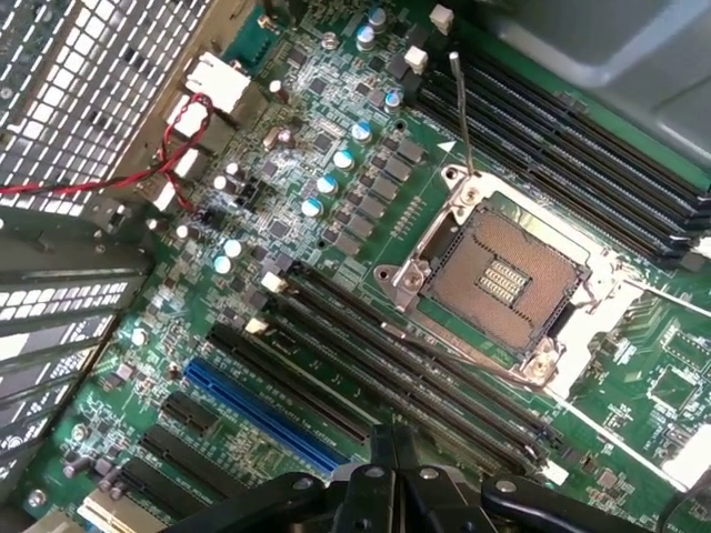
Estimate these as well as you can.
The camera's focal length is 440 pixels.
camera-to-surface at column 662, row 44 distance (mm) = 151
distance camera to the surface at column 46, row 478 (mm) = 222
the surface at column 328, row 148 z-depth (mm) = 207
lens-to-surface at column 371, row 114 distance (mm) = 205
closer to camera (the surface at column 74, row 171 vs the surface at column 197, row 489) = surface at column 74, row 171
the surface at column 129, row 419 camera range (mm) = 218
